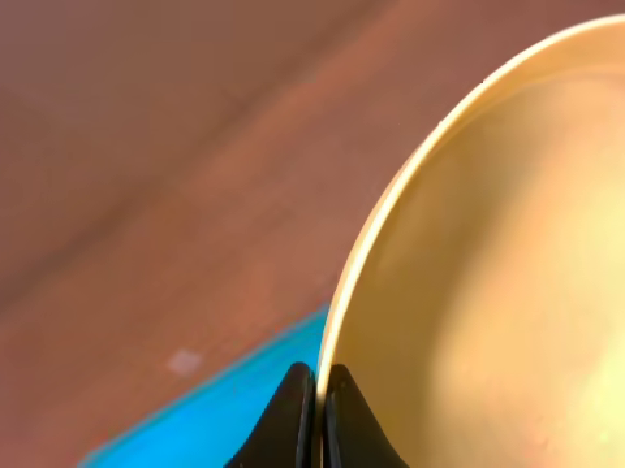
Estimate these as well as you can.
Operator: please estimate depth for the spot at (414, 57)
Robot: approx. 41.2 cm
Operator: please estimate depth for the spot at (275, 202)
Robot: approx. 43.1 cm
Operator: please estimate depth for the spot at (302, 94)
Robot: approx. 47.7 cm
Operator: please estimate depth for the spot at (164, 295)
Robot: approx. 46.4 cm
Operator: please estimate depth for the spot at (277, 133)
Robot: approx. 47.3 cm
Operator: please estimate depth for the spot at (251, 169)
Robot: approx. 47.1 cm
